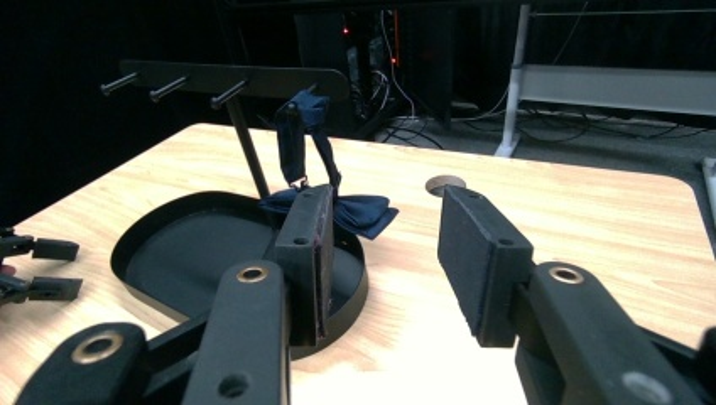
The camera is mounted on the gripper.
Estimate the distance from the camera to the rack at pixel (x=228, y=80). Report lengths in centimetres.
Answer: approximately 30.7cm
Measured from the camera, is the tray at pixel (x=176, y=253) farther than the spot at pixel (x=53, y=90)?
Answer: no
What's the 3D distance the spot at pixel (x=569, y=145) to the rack at pixel (x=228, y=80), in centimetres?
Answer: approximately 170.7cm
What's the distance to the spot at pixel (x=715, y=120) from the camera position, in centimetres?
Answer: approximately 155.8cm
How far into the scene is the spot at pixel (x=318, y=21), counting from the camera, in centimetres?
Answer: approximately 142.3cm
Work out how far the spot at pixel (x=569, y=145) is from the camera's viewpoint. Report lengths in centimetres.
Answer: approximately 163.6cm
